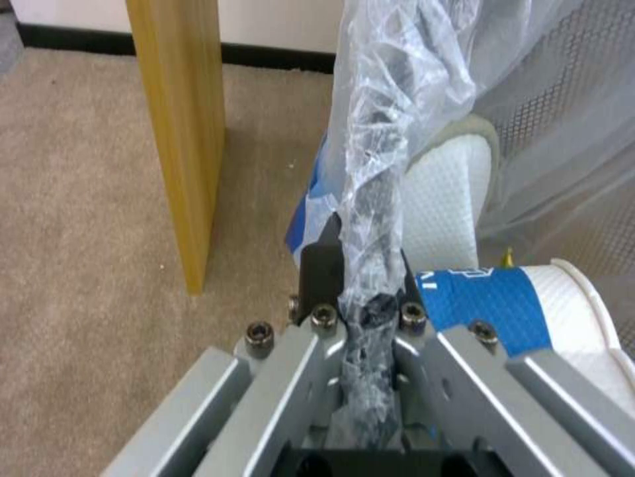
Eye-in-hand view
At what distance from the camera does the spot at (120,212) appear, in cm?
63.8
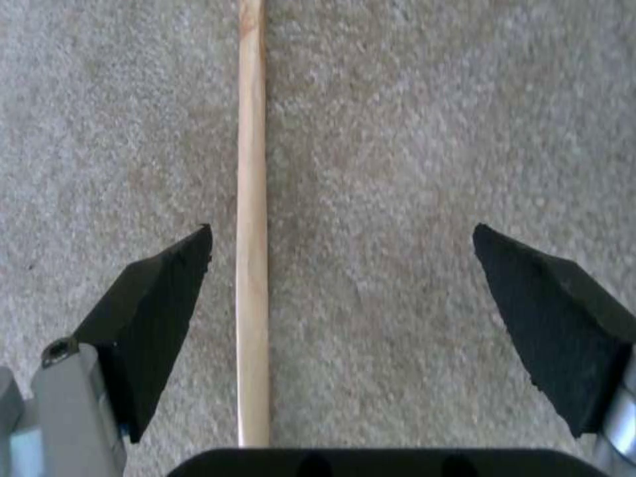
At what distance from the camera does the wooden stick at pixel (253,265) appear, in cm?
16.2
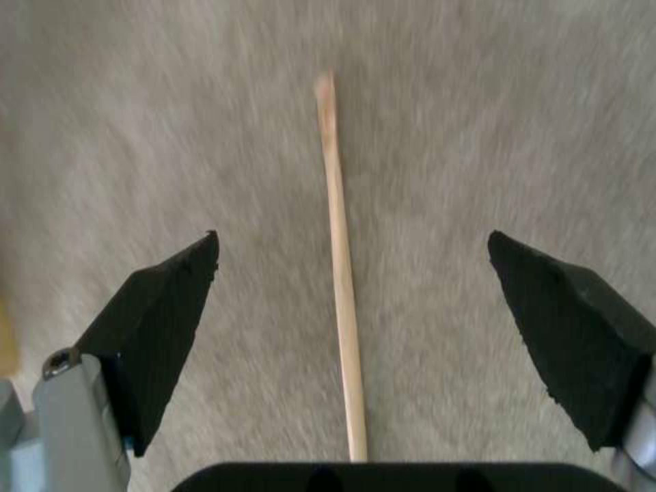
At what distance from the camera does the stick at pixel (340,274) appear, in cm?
23.0
